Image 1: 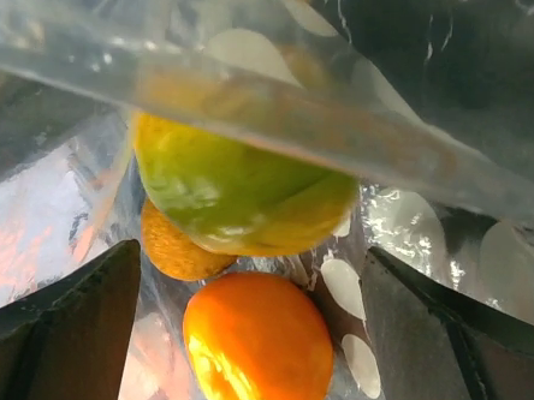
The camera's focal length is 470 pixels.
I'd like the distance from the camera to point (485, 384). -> Point (485, 384) is at a depth of 7.2 centimetres.
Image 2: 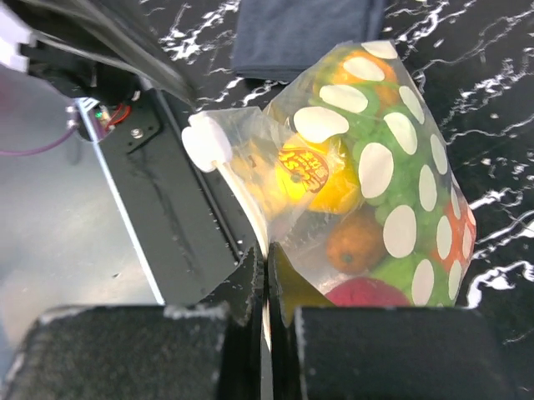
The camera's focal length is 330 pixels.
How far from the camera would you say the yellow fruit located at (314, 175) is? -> The yellow fruit located at (314, 175) is at a depth of 15.7 centimetres.
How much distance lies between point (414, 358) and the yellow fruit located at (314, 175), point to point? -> As the crow flies, point (414, 358) to the yellow fruit located at (314, 175) is 13.1 centimetres.
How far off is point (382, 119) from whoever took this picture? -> The camera sees point (382, 119) at a depth of 19.3 centimetres.
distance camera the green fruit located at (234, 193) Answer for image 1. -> The green fruit located at (234, 193) appears at a camera distance of 12.3 centimetres.
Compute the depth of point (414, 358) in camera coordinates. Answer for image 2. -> Looking through the camera, point (414, 358) is about 3.0 centimetres away.
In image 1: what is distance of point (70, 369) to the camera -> Looking through the camera, point (70, 369) is about 9.2 centimetres away.
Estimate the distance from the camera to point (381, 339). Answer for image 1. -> The picture puts point (381, 339) at a depth of 12.7 centimetres.
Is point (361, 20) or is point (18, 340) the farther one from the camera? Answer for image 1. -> Out of point (361, 20) and point (18, 340), the one further from the camera is point (361, 20).
